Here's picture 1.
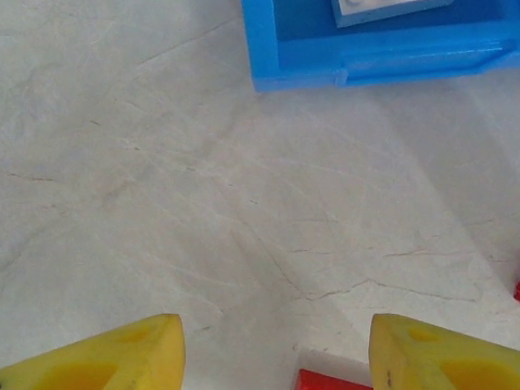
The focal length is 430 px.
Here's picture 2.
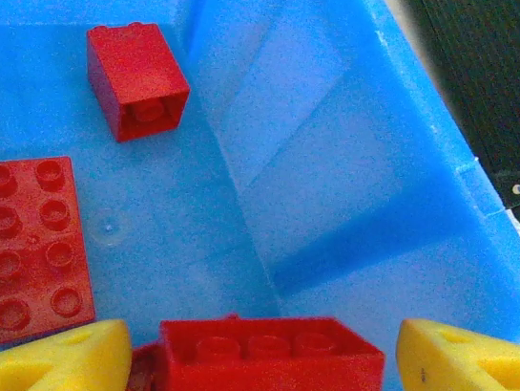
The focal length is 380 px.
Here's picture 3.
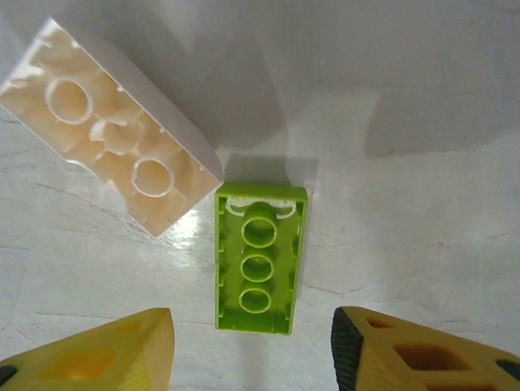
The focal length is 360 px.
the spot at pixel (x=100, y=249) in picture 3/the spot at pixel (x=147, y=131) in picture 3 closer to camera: The spot at pixel (x=147, y=131) in picture 3
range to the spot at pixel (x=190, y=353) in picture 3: 7.0 in
